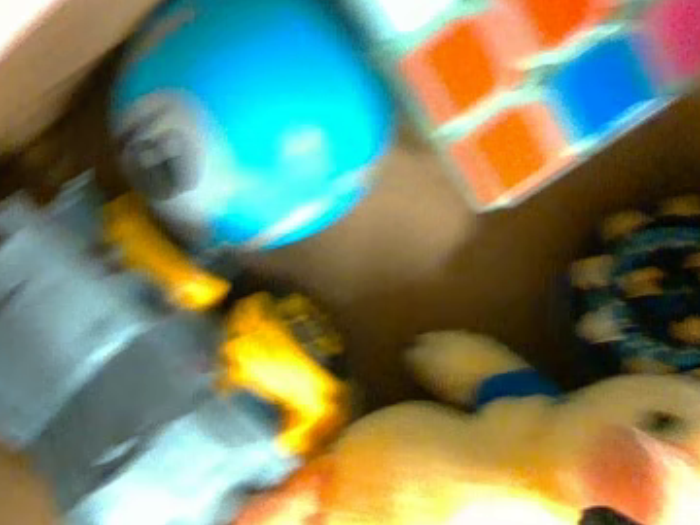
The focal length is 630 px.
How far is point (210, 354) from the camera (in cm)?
14.3
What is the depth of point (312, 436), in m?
0.162
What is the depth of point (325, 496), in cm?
14.6
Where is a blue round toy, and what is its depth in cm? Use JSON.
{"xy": [253, 105], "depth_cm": 12.1}
